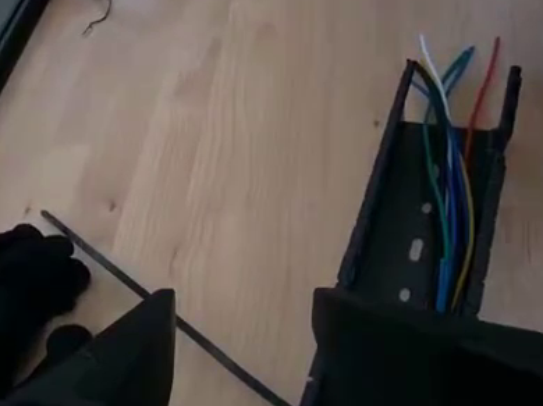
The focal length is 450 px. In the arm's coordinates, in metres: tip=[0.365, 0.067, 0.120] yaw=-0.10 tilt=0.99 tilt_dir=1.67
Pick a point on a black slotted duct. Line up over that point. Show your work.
Black slotted duct: pixel (415, 227)
Where the gripper would land: (300, 399)
Gap right in the picture ≈ 0.066 m
Gap up in the picture ≈ 0.086 m
Picture right, in the arm's axes = (cos(yaw), sin(yaw)) = (cos(-0.10), sin(-0.10)) = (0.995, -0.100)
Picture up, in the arm's axes = (-sin(yaw), cos(yaw)) = (0.100, 0.995)
Move = gap right × picture right + gap up × picture up = 0.066 × (0.995, -0.100) + 0.086 × (0.100, 0.995) = (0.074, 0.079) m
New position = tip + move = (0.365, 0.067) + (0.074, 0.079) = (0.439, 0.146) m
Length of the move = √(0.074² + 0.079²) = 0.108 m
Lined up before moving (within 0.02 m)? 0.108 ≥ 0.02, so no
